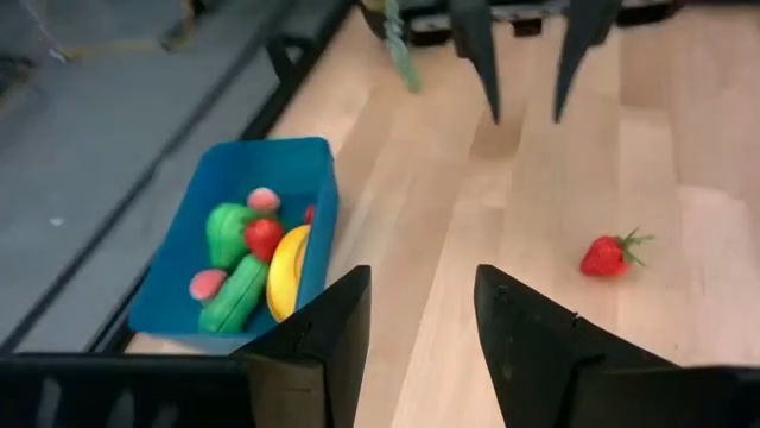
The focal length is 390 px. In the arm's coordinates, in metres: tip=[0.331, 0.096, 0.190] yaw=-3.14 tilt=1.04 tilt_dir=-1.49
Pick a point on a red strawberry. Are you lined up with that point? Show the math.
Red strawberry: at (608, 259)
Going straight down, the gripper lands at: (438, 426)
Gap right in the image ≈ 0.138 m
Gap up in the image ≈ 0.105 m
Image right, in the arm's axes = (cos(yaw), sin(yaw)) = (cos(-3.14), sin(-3.14)) = (-1.000, -0.002)
Image up, in the arm's axes = (-sin(yaw), cos(yaw)) = (0.002, -1.000)
Move = gap right × image right + gap up × image up = 0.138 × (-1.000, -0.002) + 0.105 × (0.002, -1.000) = (-0.138, -0.105) m
New position = tip + move = (0.331, 0.096) + (-0.138, -0.105) = (0.193, -0.009) m
Length of the move = √((-0.138)² + (-0.105)²) = 0.173 m
Lined up (within 0.02 m)? 0.173 ≥ 0.02, so no
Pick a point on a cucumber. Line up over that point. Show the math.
Cucumber: at (226, 314)
Going straight down, the gripper lands at: (438, 426)
Gap right in the image ≈ -0.158 m
Gap up in the image ≈ 0.076 m
Image right, in the arm's axes = (cos(yaw), sin(yaw)) = (cos(-3.14), sin(-3.14)) = (-1.000, -0.002)
Image up, in the arm's axes = (-sin(yaw), cos(yaw)) = (0.002, -1.000)
Move = gap right × image right + gap up × image up = -0.158 × (-1.000, -0.002) + 0.076 × (0.002, -1.000) = (0.158, -0.076) m
New position = tip + move = (0.331, 0.096) + (0.158, -0.076) = (0.489, 0.020) m
Length of the move = √(0.158² + (-0.076)²) = 0.175 m
Lined up already (within 0.02 m)? 0.175 ≥ 0.02, so no
